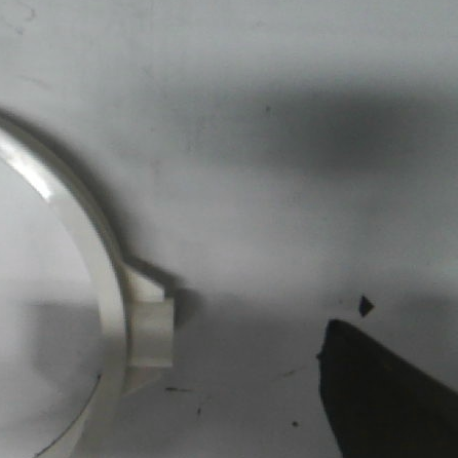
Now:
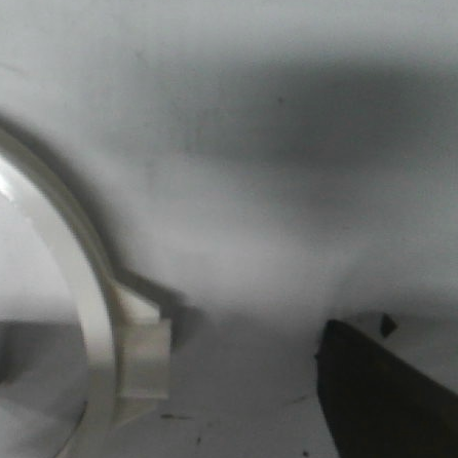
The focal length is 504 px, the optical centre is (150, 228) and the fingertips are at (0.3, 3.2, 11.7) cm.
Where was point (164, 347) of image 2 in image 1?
[168, 322]
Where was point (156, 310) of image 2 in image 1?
[161, 290]
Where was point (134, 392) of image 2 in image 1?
[141, 361]
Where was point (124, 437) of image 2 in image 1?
[133, 408]
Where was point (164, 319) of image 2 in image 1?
[168, 298]
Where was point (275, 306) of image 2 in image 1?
[267, 289]
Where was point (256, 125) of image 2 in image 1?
[248, 132]
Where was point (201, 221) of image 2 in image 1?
[200, 213]
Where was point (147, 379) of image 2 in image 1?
[153, 350]
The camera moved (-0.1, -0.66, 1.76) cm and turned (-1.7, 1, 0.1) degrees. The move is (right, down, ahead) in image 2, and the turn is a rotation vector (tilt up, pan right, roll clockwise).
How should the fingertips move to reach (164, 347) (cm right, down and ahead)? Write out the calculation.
Same point in image 1: (168, 322)
Lens distortion: small
Corrected for the turn = (168, 322) rotated by (1.7, -1, -0.1) degrees = (159, 307)
Shift in y = 307 - 347 = -40 px
Pixels from centre = 307 - 228 = 79 px
Depth = (focal length * move down - pixels from centre * move ahead) / shift = (504 * (-0.66) - 79 * 1.76) / (-40) = (-332.64 - 139.04) / (-40) = -471.68 / (-40) = 11.8 cm
Right of the camera = (x - centre x) * depth / focal length = (164 - 150) * 11.8 / 504 = 0.3 cm
Down from the camera = (y - centre y) * depth / focal length = (347 - 228) * 11.8 / 504 = 2.8 cm
From the fingertips = (right, down, depth) - fingertips = (0.3, 2.8, 11.8) - (0.3, 3.2, 11.7) = (0.0, -0.4, 0.1) cm
Would the fingertips close on that exact spot? yes
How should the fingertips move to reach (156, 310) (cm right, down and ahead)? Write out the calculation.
Same point in image 1: (161, 290)
Lens distortion: small
Corrected for the turn = (161, 290) rotated by (1.7, -1, -0.1) degrees = (152, 275)
Shift in y = 275 - 310 = -35 px
Pixels from centre = 275 - 228 = 47 px
Depth = (focal length * move down - pixels from centre * move ahead) / shift = (504 * (-0.66) - 47 * 1.76) / (-35) = (-332.64 - 82.72) / (-35) = -415.36 / (-35) = 11.9 cm
Right of the camera = (x - centre x) * depth / focal length = (156 - 150) * 11.9 / 504 = 0.1 cm
Down from the camera = (y - centre y) * depth / focal length = (310 - 228) * 11.9 / 504 = 1.9 cm
From the fingertips = (right, down, depth) - fingertips = (0.1, 1.9, 11.9) - (0.3, 3.2, 11.7) = (-0.2, -1.3, 0.2) cm
Would the fingertips close on that exact spot? maybe
